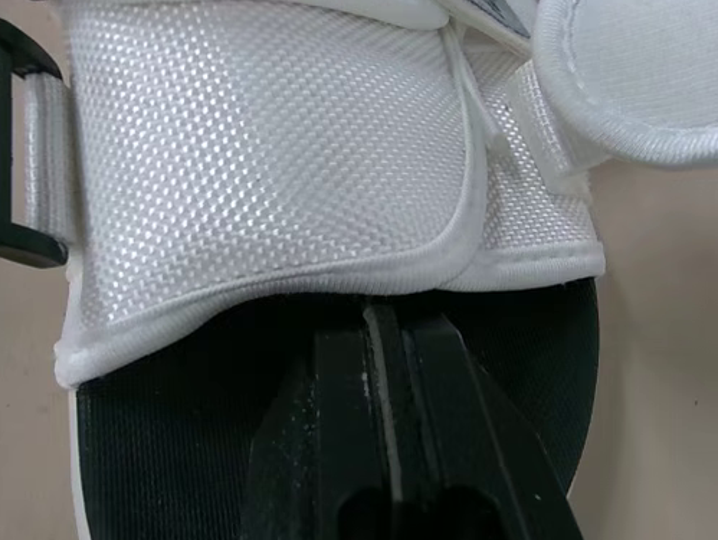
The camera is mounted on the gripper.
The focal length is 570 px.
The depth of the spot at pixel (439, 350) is 3 inches.
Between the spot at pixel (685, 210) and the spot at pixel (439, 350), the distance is 4 inches.
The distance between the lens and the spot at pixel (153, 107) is 3 inches.
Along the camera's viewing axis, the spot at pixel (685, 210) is 6 inches out.
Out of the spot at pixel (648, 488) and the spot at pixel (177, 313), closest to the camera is the spot at pixel (177, 313).
